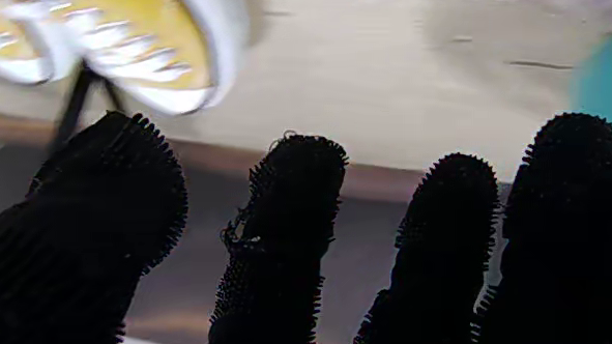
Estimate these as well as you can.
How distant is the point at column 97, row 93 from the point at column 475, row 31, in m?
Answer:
0.28 meters
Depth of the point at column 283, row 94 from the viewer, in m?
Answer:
0.44 meters
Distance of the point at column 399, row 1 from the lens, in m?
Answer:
0.26 meters
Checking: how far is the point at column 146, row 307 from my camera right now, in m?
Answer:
0.58 meters
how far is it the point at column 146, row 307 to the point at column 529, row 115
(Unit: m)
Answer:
0.41 meters
